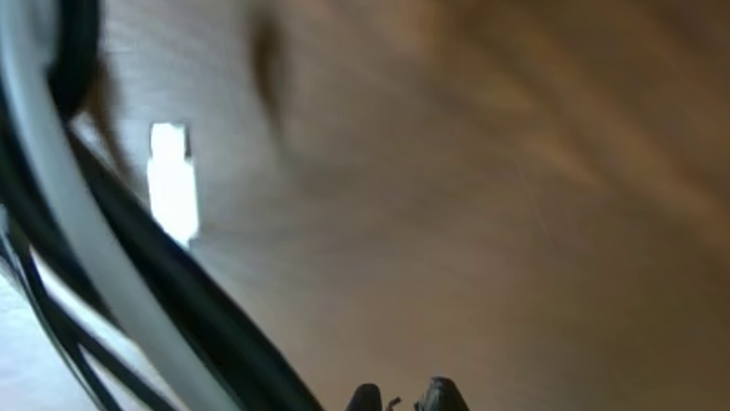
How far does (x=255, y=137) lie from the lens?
0.172 m

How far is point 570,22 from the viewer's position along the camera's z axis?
0.553 feet

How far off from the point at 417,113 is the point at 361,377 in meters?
0.102

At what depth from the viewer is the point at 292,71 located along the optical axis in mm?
165

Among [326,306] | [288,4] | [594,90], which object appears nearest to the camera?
[288,4]

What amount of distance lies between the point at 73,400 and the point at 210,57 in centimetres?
13.0

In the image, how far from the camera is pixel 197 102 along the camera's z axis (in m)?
0.166

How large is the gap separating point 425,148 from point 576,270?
0.248 ft

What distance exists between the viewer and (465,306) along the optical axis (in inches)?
8.20

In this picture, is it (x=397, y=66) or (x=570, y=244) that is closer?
(x=397, y=66)

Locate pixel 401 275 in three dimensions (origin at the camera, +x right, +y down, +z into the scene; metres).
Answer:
(0.013, 0.024, 0.199)

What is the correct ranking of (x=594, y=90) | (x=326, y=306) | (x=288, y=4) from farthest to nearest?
(x=326, y=306) → (x=594, y=90) → (x=288, y=4)

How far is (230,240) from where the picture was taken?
0.608 ft

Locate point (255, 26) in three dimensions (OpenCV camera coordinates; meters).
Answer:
(-0.029, -0.047, 0.159)

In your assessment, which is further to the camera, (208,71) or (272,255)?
(272,255)

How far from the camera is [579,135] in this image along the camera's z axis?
18.4cm

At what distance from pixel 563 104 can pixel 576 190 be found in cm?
3.1

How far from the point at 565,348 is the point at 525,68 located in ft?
0.370

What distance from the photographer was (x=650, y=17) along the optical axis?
6.71 inches

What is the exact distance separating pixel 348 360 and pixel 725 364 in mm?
161

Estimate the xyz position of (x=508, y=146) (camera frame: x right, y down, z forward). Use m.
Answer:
(0.045, -0.018, 0.183)

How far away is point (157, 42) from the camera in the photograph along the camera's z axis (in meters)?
0.158

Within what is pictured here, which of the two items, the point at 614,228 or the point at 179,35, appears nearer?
the point at 179,35
